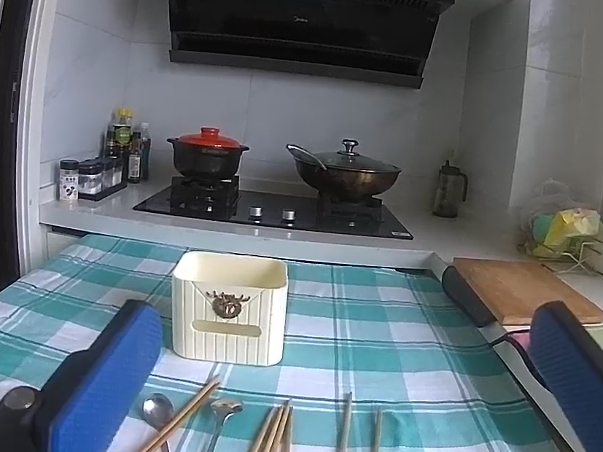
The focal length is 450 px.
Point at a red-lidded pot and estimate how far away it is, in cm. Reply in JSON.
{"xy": [204, 154], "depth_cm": 123.9}
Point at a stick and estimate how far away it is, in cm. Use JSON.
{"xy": [188, 410], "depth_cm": 45.4}
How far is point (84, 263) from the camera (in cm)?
82.6
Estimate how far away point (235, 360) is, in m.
0.585
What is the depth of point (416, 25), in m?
1.411
